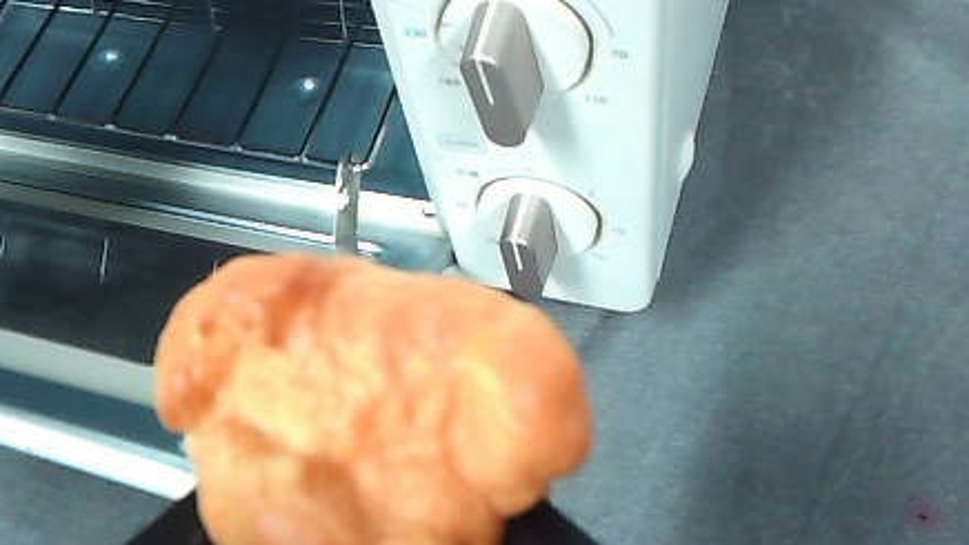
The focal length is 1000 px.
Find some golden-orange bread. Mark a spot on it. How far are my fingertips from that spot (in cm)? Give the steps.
Where the fingertips would meet: pixel (361, 504), depth ≈ 12.3 cm
Golden-orange bread: pixel (372, 412), depth ≈ 9.5 cm
Forward = object depth - fingertip depth = 9.5 - 12.3 = -2.8 cm
Right of the fingertips ≈ 0.1 cm
Down from the fingertips ≈ -1.6 cm
Distance = √(forward² + right² + down²) = √((-2.8)² + 0.1² + (-1.6)²) = 3.2 cm
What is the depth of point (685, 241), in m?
0.370
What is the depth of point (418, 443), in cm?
9.4
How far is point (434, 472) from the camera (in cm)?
9.4
